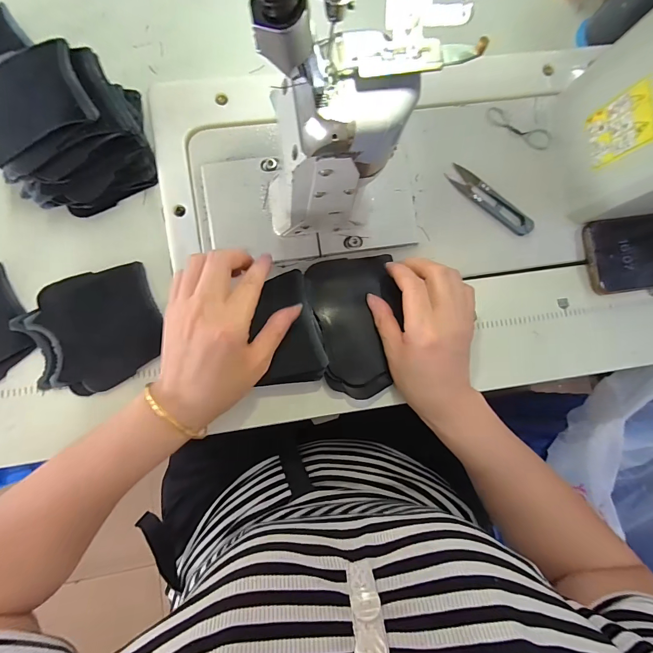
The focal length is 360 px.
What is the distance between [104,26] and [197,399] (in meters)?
0.42

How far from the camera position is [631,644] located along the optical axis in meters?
0.19

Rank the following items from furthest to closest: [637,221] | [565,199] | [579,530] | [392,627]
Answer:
[637,221], [565,199], [579,530], [392,627]

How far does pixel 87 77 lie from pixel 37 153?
0.251 ft

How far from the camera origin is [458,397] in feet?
0.96

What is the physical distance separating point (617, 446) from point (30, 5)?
846mm

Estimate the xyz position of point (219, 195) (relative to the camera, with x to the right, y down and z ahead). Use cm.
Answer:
(-10.3, -12.6, 34.2)

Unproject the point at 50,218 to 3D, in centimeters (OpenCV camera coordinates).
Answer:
(-27.1, -10.6, 34.8)

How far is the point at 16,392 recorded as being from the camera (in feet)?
1.06

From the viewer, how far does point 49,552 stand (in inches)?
10.19

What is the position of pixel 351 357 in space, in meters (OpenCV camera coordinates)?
(0.024, 0.030, 0.343)

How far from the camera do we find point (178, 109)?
34.5cm

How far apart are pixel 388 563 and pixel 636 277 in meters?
0.57

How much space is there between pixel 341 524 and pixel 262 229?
0.26 meters

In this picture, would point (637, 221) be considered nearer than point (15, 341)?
No

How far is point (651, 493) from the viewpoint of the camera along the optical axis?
0.70m

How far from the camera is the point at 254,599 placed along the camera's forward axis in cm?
19.1

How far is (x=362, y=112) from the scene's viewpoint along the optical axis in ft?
0.59

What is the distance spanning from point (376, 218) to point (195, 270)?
0.18m

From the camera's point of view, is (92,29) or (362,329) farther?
(92,29)

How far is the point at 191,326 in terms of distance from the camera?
0.25 metres

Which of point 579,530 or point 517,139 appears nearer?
point 579,530

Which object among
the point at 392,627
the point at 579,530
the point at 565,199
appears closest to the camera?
the point at 392,627
